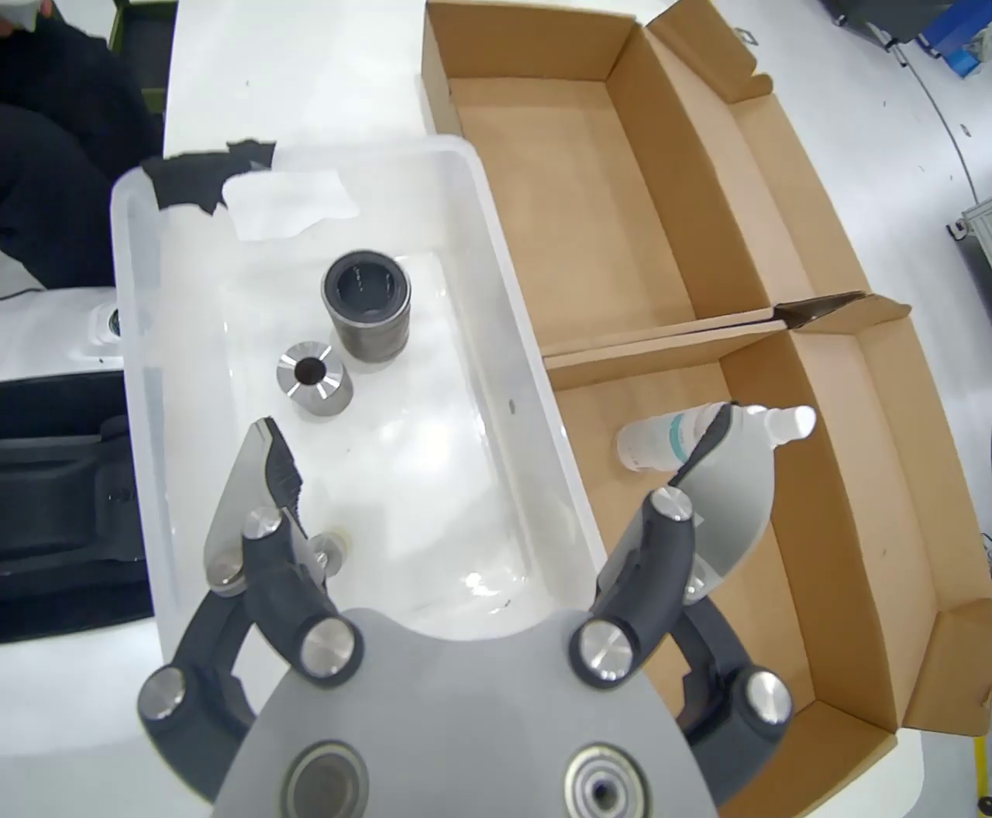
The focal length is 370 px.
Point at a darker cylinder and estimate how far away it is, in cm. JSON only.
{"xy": [363, 290], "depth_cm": 23.6}
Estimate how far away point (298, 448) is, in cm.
25.5
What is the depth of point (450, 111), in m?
0.28
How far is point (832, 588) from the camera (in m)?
0.26
